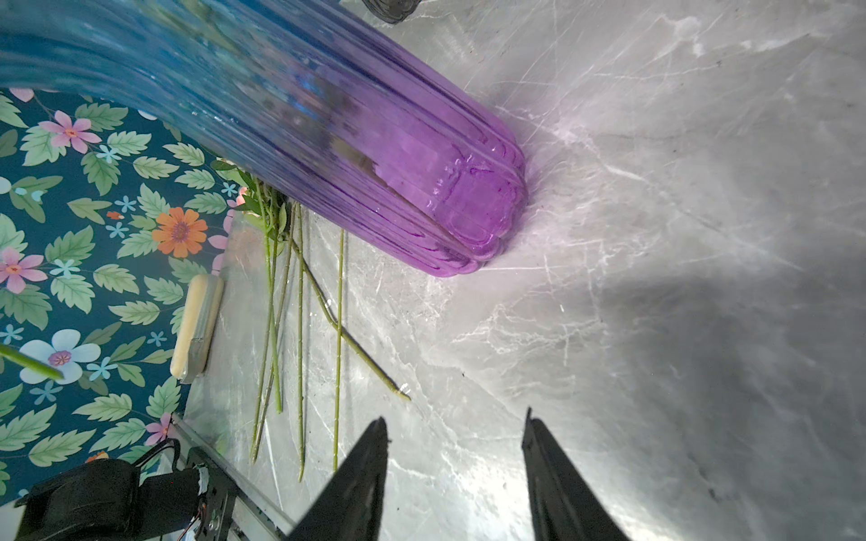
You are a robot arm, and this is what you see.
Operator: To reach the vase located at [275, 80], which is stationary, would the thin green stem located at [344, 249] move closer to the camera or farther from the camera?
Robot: closer
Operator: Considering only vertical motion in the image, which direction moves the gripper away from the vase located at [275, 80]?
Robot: down
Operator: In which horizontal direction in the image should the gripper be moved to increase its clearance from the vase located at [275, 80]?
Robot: right
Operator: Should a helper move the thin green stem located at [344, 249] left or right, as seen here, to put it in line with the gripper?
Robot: right
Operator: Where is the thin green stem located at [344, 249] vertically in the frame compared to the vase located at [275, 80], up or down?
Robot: down
